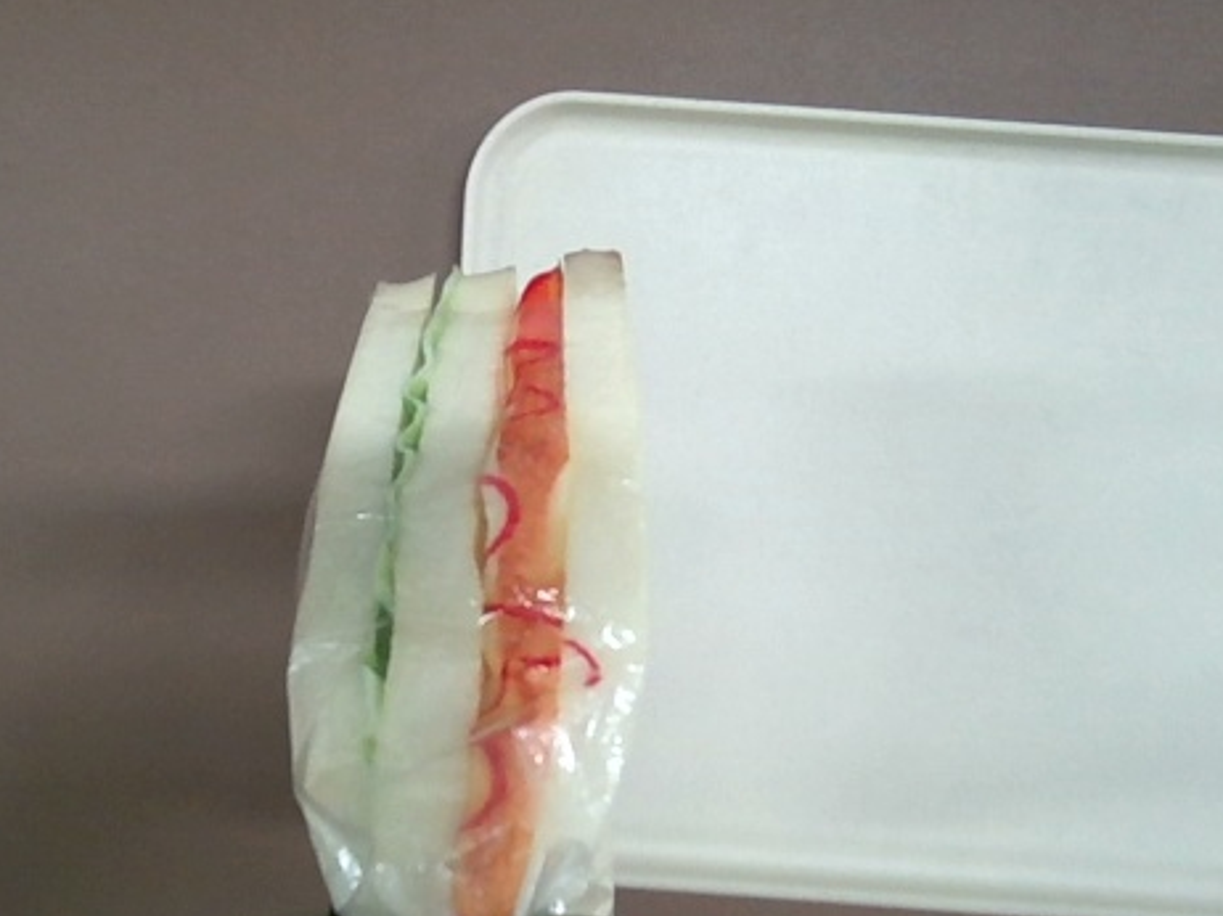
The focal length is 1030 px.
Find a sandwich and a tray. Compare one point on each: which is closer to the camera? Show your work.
Sandwich: at (477, 660), depth ~ 13.3 cm
Tray: at (978, 501), depth ~ 35.0 cm
Compare the depths: 13.3 < 35.0
Answer: sandwich
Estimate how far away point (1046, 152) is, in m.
0.330
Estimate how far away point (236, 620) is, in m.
0.368
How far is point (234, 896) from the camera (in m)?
0.386
